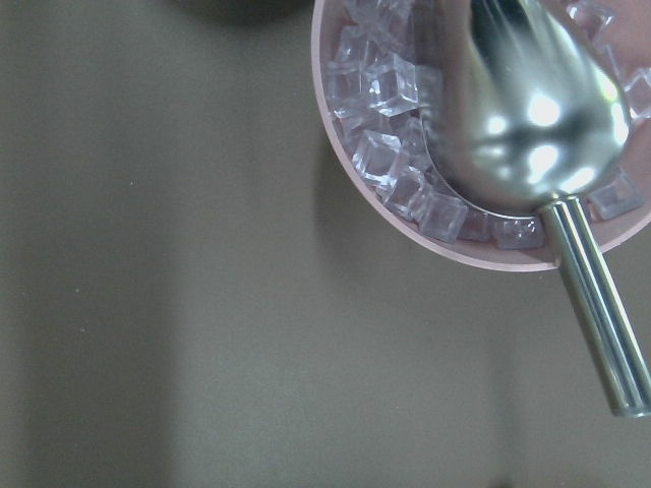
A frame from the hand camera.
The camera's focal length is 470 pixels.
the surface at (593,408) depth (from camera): 336 millimetres
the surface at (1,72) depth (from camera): 284 millimetres
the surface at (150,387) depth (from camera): 304 millimetres
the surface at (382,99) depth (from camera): 246 millimetres
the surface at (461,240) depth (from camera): 250 millimetres
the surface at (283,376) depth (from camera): 312 millimetres
